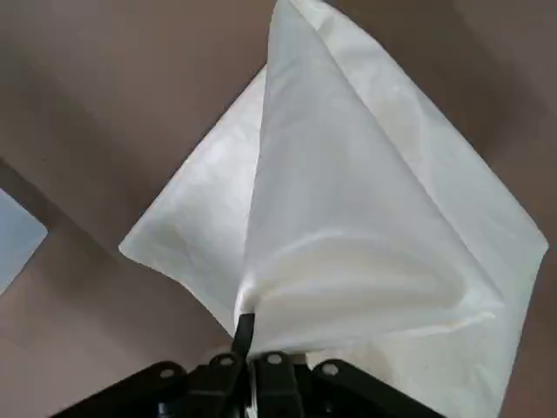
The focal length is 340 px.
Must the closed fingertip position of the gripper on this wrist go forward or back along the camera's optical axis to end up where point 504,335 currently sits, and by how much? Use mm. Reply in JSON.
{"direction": "forward", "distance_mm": 70}

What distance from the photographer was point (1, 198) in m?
0.458

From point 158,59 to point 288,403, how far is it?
375 millimetres

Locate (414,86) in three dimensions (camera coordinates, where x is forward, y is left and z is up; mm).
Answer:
(302, -122, 112)

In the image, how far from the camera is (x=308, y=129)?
16.6cm

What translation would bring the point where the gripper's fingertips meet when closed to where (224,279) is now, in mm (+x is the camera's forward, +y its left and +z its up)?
(301, 65, -38)

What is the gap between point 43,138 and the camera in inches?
16.75

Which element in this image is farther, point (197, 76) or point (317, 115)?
point (197, 76)

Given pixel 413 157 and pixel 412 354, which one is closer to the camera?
pixel 412 354

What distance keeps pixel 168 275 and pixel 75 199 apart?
0.162m

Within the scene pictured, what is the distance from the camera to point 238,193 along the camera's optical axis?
0.400 meters

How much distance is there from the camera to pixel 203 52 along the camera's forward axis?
35.2cm

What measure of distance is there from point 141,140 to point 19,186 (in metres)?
0.207

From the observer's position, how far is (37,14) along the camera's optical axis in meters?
0.365

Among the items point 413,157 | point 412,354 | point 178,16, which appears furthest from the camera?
point 178,16

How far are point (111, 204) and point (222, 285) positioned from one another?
18.3cm

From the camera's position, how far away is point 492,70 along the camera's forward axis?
1.032ft

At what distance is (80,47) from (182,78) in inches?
4.76

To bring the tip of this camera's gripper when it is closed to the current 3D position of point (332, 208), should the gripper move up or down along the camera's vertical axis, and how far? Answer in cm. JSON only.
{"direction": "up", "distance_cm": 5.5}

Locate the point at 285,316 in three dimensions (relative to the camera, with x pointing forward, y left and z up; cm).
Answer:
(13.2, -0.2, -4.1)

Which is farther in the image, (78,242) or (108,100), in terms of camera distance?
(78,242)

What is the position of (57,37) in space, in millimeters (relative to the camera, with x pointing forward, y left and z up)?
(371, 246, 192)

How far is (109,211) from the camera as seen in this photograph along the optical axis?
45.2 centimetres

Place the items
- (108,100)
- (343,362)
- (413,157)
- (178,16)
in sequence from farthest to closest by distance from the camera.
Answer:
(108,100) → (178,16) → (413,157) → (343,362)

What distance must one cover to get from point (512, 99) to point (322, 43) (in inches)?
9.27

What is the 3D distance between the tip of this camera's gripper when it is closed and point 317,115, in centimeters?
10.6

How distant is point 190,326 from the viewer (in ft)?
1.679
